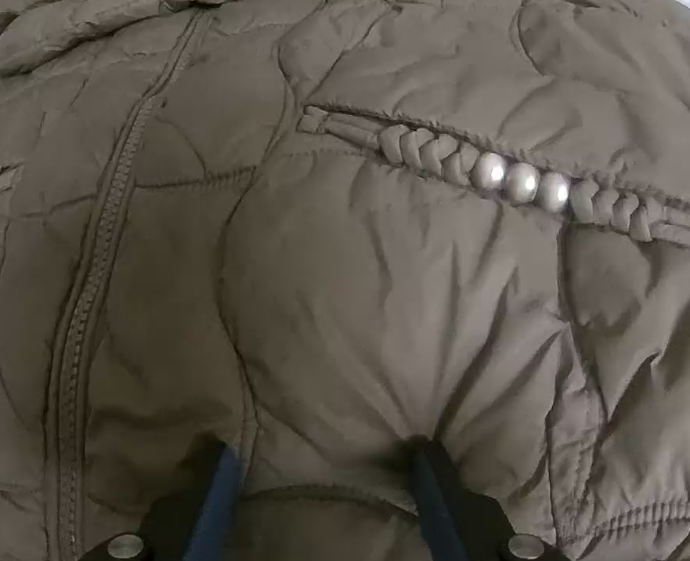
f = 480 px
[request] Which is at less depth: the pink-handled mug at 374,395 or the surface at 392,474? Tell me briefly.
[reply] I can't answer that: there isn't a pink-handled mug in the photo.
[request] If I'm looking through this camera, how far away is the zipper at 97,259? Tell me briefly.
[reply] 145 millimeters or so.
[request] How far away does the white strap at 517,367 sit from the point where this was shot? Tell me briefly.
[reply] There isn't a white strap in this view.
